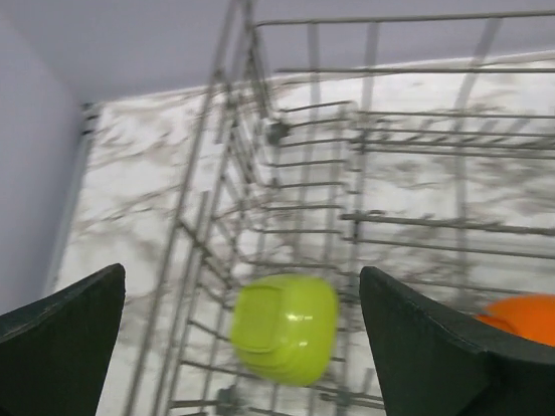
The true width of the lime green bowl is 9.1 centimeters.
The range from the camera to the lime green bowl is 32.8 centimeters.
